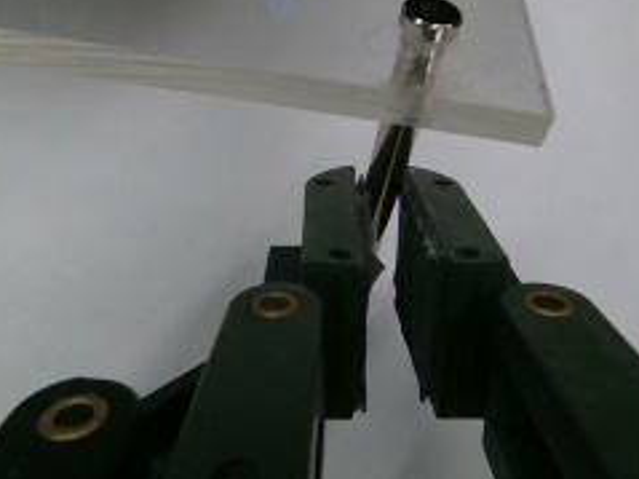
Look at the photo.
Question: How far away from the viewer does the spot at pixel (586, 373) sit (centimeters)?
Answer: 6.1

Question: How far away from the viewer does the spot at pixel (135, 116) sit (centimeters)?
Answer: 14.7

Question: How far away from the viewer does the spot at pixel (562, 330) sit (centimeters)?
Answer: 6.7

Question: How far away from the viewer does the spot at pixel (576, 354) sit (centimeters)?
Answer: 6.3

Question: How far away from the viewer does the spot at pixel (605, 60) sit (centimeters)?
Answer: 17.2

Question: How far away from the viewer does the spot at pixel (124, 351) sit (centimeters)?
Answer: 11.9

